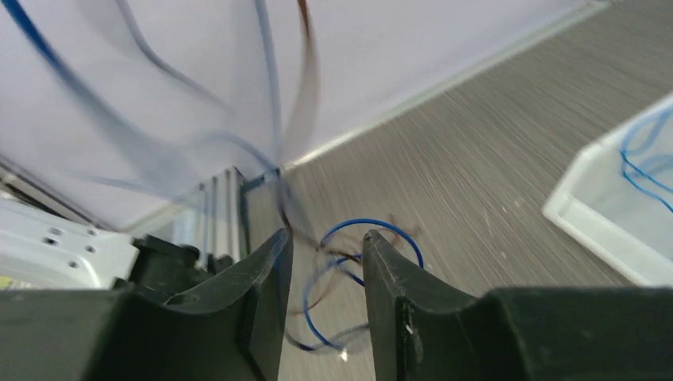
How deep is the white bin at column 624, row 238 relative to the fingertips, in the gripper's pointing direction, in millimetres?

Around 60 millimetres

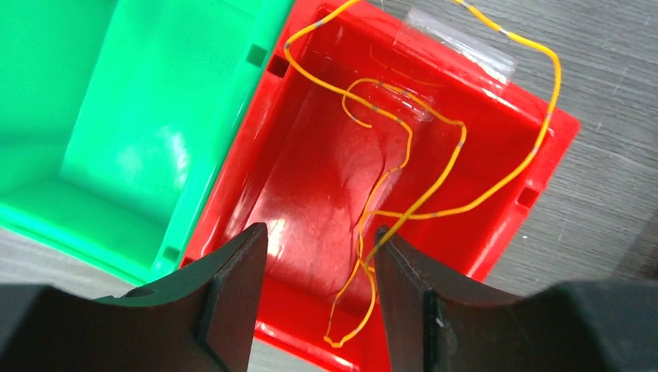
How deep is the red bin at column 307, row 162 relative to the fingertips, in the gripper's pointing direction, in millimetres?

Around 65 millimetres

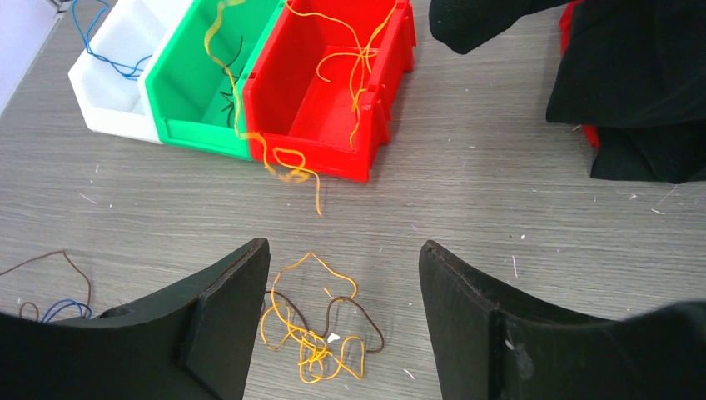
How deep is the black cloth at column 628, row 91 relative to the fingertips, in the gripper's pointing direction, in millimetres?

Around 72 millimetres

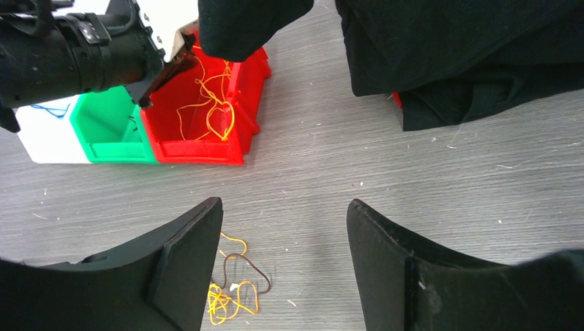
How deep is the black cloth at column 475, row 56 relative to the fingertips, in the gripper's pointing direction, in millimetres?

Around 105 millimetres

